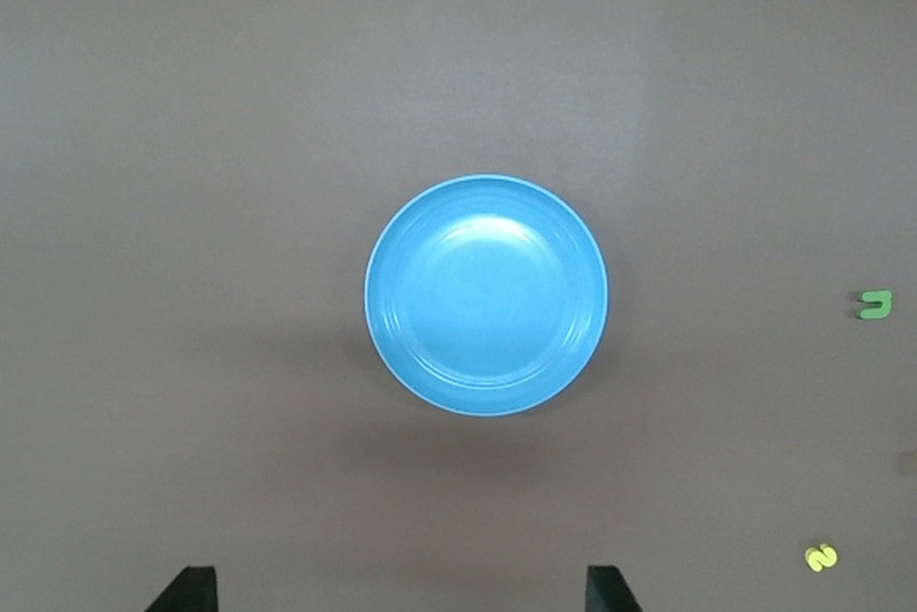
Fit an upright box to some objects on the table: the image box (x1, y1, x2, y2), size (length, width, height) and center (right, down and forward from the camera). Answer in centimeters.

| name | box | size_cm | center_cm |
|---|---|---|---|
| blue plate | [365, 174, 609, 417] | [19.3, 19.2, 1.9] | [2.2, -0.7, 52.3] |

